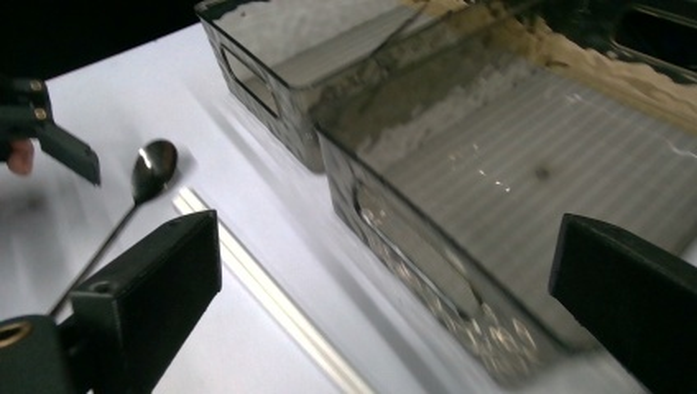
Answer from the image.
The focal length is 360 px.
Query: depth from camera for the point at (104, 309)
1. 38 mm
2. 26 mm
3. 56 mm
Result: 3.
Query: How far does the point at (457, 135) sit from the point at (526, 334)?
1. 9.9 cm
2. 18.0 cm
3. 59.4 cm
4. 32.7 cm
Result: 2.
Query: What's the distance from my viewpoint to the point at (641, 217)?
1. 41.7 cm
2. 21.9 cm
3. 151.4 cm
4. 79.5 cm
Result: 2.
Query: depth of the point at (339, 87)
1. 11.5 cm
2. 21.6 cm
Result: 2.
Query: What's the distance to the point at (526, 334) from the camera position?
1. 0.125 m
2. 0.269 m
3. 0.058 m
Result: 1.
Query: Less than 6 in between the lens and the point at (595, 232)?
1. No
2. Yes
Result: 2.
